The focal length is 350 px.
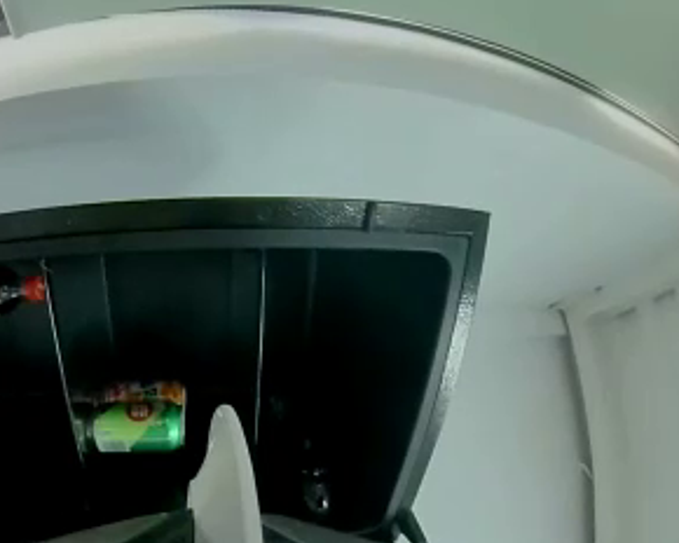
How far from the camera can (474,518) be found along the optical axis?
51.67 inches

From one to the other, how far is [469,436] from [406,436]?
1.336 metres

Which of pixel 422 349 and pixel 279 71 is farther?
pixel 279 71

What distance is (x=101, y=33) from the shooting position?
1.645ft

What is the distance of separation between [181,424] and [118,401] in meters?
0.089

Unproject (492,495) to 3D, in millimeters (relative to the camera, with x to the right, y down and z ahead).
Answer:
(726, 911, 1387)

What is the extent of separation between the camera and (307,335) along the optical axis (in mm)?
590

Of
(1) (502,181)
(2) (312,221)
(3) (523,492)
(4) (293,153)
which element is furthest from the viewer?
(3) (523,492)

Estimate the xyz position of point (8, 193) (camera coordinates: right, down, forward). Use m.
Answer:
(-0.659, -0.205, 0.532)

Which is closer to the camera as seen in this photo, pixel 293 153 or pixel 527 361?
pixel 293 153

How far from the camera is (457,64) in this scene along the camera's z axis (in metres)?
0.732

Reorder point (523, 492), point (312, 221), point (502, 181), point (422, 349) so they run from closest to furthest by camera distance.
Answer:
point (312, 221) < point (422, 349) < point (502, 181) < point (523, 492)

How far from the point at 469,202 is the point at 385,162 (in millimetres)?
290

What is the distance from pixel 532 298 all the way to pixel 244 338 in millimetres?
1553

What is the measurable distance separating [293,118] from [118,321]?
1.495 feet

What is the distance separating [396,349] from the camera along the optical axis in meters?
0.359

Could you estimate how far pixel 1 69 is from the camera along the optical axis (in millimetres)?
416

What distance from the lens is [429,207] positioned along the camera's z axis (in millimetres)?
281

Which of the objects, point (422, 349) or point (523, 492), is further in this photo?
point (523, 492)

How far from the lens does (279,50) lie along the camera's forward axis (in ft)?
1.908

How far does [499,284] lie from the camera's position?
1.468 m

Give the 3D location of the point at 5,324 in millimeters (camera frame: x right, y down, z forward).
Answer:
(-488, 59, 370)

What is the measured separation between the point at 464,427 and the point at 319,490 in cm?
130.1
